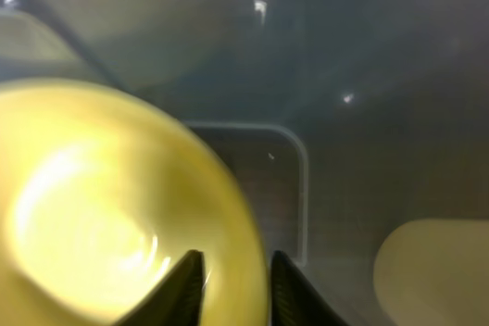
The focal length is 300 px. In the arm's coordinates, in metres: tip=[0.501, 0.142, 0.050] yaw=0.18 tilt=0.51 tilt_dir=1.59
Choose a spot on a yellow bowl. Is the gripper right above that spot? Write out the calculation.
Yellow bowl: pixel (86, 190)
Going straight down, the gripper lands at: (224, 245)
Offset right in the picture: about -0.065 m
Offset up in the picture: about 0.026 m
Picture right, in the arm's axes = (cos(yaw), sin(yaw)) = (cos(0.18), sin(0.18)) = (0.984, 0.179)
Picture up, in the arm's axes = (-sin(yaw), cos(yaw)) = (-0.179, 0.984)
Move = offset right * picture right + offset up * picture up = -0.065 * (0.984, 0.179) + 0.026 * (-0.179, 0.984) = (-0.069, 0.014) m
Goal = tip + move = (0.501, 0.142) + (-0.069, 0.014) = (0.432, 0.156) m
Distance to move = sqrt((-0.069)^2 + 0.014^2) = 0.070 m
Lined up (within 0.02 m)? 0.070 >= 0.02, so no
